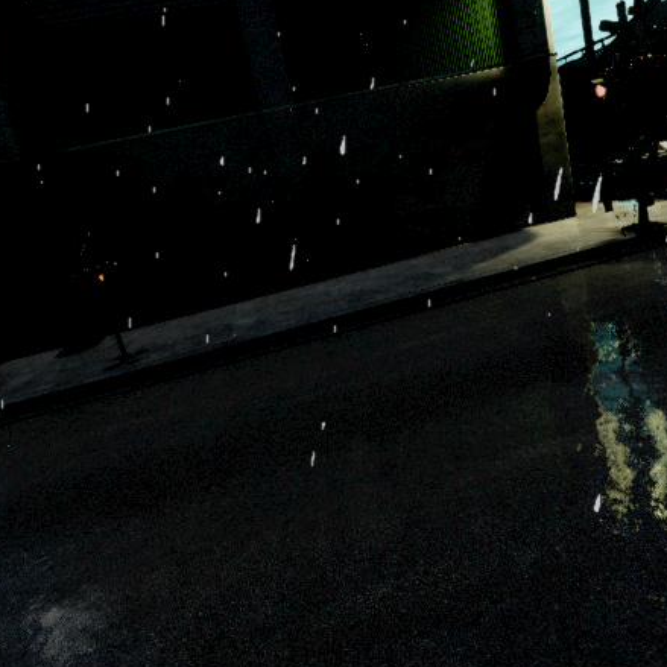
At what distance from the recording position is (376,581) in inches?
154

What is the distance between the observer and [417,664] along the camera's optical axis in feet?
10.6

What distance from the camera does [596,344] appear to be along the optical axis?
6.74 meters

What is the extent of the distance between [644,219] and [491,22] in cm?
724

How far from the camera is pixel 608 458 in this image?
453 cm

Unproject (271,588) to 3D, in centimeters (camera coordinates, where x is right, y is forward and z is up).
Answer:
(-48, 411, -196)

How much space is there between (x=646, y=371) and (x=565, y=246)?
21.1 feet

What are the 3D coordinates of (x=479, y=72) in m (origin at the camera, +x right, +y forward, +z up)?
(4.33, 13.44, 7.76)

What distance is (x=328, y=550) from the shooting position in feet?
14.2

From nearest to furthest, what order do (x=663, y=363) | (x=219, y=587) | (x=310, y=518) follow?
(x=219, y=587) → (x=310, y=518) → (x=663, y=363)

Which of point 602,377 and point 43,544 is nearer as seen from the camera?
point 43,544

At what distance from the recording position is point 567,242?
11779 millimetres

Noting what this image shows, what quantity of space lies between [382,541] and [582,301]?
20.3 ft

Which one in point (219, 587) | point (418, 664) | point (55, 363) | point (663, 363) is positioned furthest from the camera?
point (55, 363)

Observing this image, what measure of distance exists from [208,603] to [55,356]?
10.6m

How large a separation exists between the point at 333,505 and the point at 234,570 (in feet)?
3.35

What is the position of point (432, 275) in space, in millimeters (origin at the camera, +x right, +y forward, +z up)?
(2410, 11672, 1444)

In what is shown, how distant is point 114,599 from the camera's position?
4429mm

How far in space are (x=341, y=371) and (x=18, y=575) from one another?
4598mm

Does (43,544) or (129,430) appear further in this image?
(129,430)

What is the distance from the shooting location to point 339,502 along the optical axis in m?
4.89

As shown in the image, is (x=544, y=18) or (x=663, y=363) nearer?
(x=663, y=363)

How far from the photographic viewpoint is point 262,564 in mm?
4379
